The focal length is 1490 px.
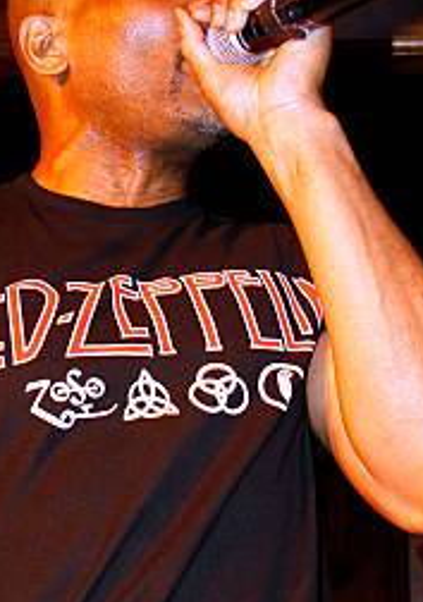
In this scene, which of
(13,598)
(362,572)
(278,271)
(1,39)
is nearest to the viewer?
(13,598)

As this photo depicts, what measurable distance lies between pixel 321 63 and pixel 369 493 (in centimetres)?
38

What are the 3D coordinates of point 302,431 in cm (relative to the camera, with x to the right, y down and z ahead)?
(8, 11, 132)

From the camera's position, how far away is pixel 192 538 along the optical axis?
1198 mm

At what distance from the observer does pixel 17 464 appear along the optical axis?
123 cm

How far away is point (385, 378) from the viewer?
121 centimetres

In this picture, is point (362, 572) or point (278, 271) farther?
point (362, 572)

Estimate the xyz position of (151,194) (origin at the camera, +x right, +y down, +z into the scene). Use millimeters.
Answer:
(-60, -105, 1504)

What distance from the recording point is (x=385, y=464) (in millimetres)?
1231

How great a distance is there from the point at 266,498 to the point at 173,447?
9 cm

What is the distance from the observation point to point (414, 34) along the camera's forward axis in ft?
12.1

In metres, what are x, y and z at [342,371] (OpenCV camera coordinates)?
(0.11, 0.06, 1.23)

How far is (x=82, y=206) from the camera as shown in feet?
4.77

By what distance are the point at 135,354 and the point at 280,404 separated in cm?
13

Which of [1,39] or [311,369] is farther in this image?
[1,39]

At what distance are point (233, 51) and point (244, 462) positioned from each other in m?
0.39

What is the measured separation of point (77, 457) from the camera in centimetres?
123

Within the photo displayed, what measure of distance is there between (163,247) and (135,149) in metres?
0.13

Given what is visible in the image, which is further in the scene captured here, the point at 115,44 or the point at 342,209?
the point at 115,44

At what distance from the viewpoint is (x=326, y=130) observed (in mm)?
1302

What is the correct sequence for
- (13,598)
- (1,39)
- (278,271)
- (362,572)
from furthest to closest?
(362,572), (1,39), (278,271), (13,598)

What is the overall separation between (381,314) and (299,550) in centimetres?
21

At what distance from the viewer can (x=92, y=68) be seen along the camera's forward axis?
5.04 ft
